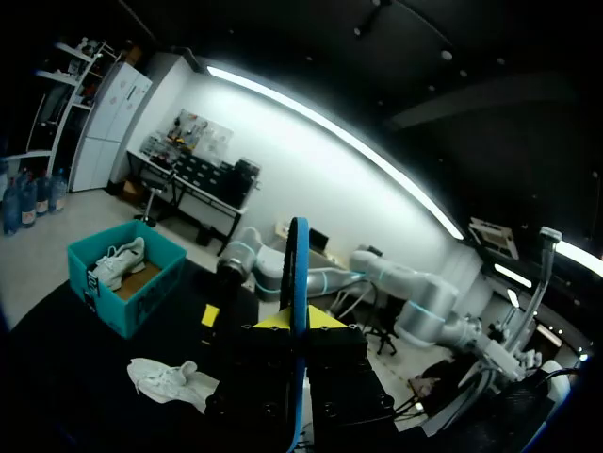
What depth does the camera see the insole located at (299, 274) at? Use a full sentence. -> Along the camera's viewing axis, the insole located at (299, 274) is 0.09 m out.
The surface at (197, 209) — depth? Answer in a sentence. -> The distance between the camera and the surface at (197, 209) comes out to 2.99 m.
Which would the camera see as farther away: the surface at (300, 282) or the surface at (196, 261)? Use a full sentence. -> In this photo, of the surface at (300, 282) and the surface at (196, 261), the more distant one is the surface at (196, 261).
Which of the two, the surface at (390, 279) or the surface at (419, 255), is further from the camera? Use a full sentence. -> Given the surface at (390, 279) and the surface at (419, 255), the farther one from the lens is the surface at (419, 255).
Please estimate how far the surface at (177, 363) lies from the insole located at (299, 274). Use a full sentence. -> The vector from the surface at (177, 363) to the insole located at (299, 274) has a length of 0.57 m.
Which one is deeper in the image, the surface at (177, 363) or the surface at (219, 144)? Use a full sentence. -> Ranking the surface at (219, 144) and the surface at (177, 363) by depth, the farther comes out as the surface at (219, 144).
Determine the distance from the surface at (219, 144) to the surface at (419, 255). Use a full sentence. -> distance from the surface at (219, 144) to the surface at (419, 255) is roughly 4.39 m
